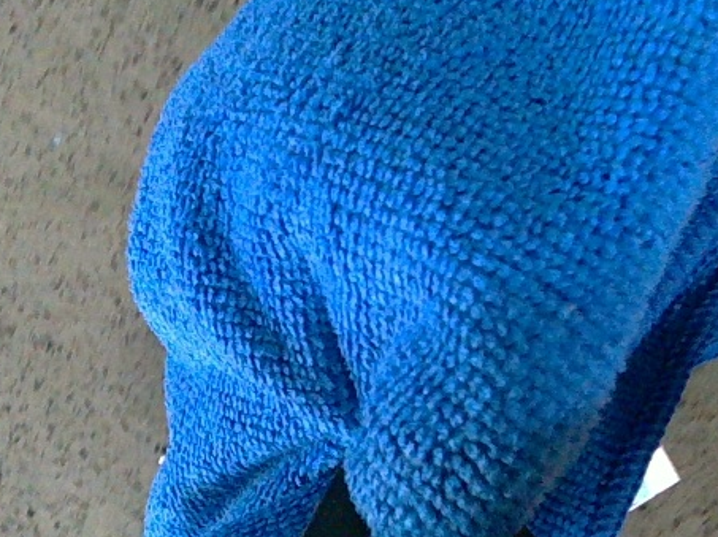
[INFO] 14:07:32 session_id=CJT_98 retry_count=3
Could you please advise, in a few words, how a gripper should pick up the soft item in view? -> Pinch a raised fold firmly.
Camera distance of the towel located at column 458, row 232? Report lengths in millimeters. Roughly is fine. -> 68
Compute the depth of pixel column 34, row 40 in camera coordinates. Report lengths in millimeters. Roughly is fine. -> 192
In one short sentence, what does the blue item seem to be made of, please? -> It seems to be made of looped terry or microfibre fabric.
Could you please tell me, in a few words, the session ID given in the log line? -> CJT_98
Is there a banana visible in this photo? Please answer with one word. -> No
